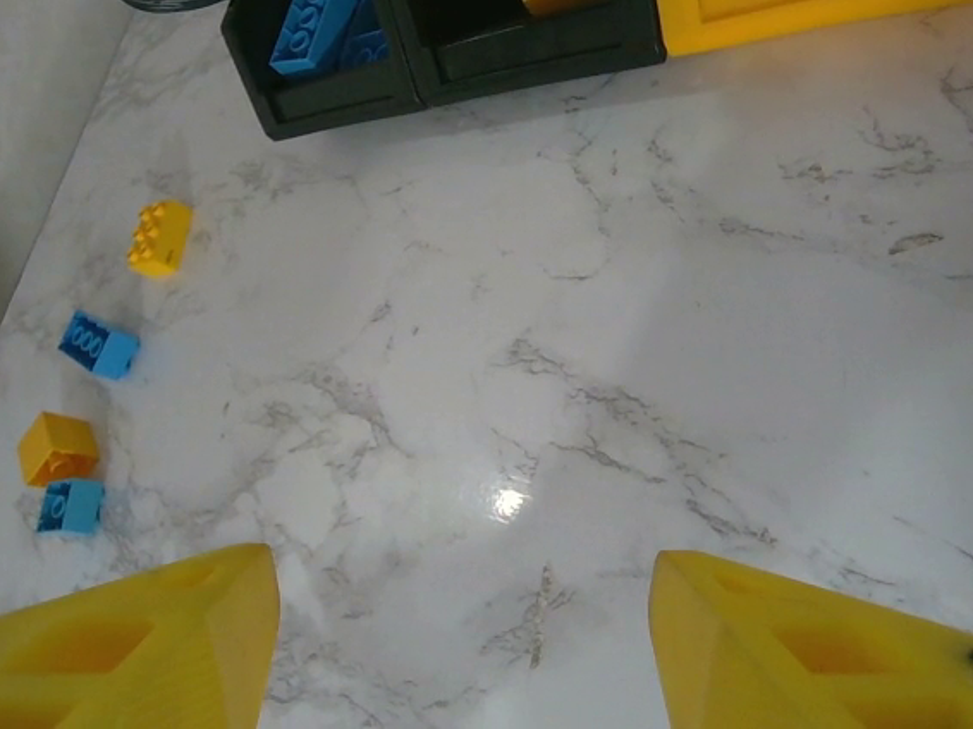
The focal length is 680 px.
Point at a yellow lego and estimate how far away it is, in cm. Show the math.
Location: (57, 449)
Opposite edges: (49, 413), (64, 479)
Size in the image = √((64 - 49)² + (479 - 413)²) = 68 px
Real size ≈ 4.4 cm
Distance from the camera = focal length · real size / size in the image = 680 · 4.4 / 68 = 44.0 cm
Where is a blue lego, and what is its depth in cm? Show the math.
Location: (104, 349)
Opposite edges: (88, 369), (108, 326)
Size in the image = √((108 - 88)² + (369 - 326)²) = 47 px
Real size ≈ 3.2 cm
Distance from the camera = focal length · real size / size in the image = 680 · 3.2 / 47 = 46.3 cm
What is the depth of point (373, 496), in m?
0.304
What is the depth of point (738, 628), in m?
0.068
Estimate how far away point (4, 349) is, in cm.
58.6
